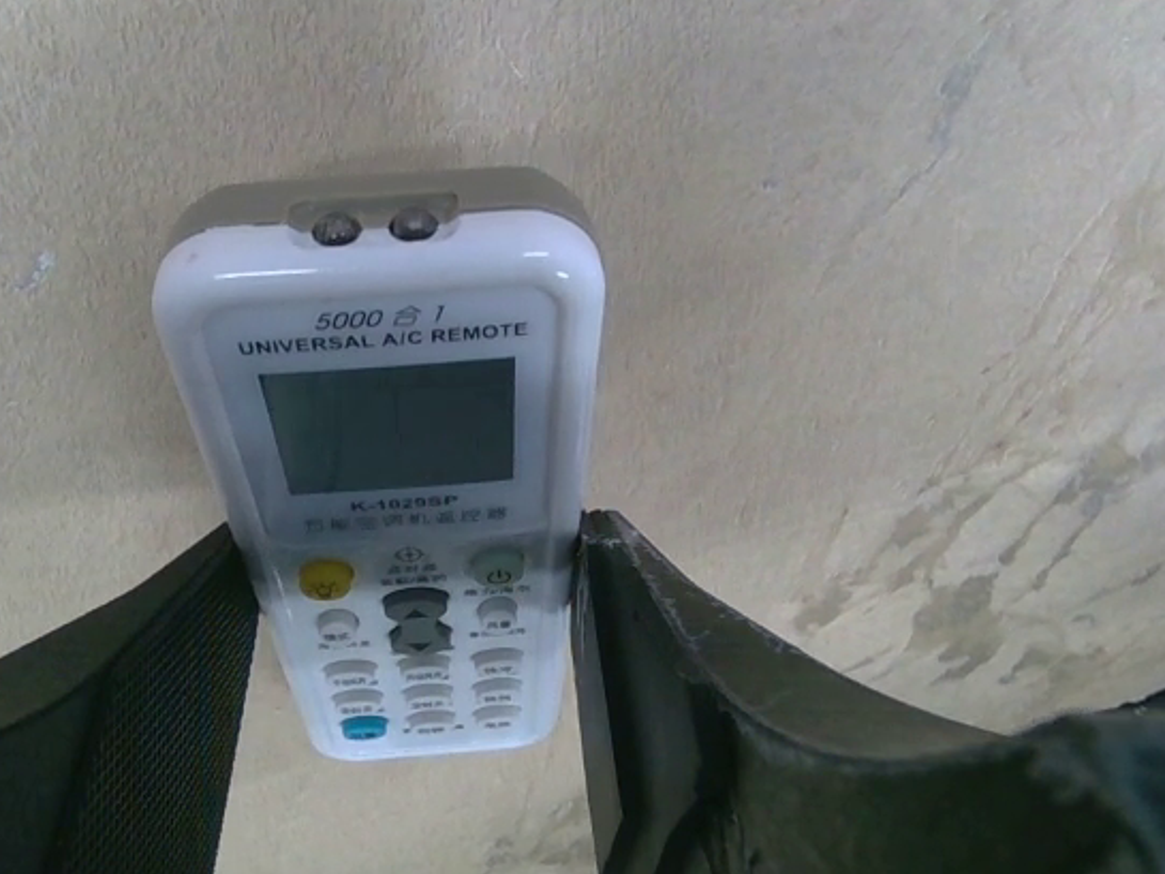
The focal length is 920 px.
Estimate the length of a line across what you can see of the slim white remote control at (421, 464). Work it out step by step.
True span: about 4.7 cm
Edge pixels: (214, 477), (587, 454)
Span in the image = sqrt((587 - 214)^2 + (477 - 454)^2) = 374 px
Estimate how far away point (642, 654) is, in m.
0.107
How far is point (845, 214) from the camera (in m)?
0.165
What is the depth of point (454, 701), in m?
0.161
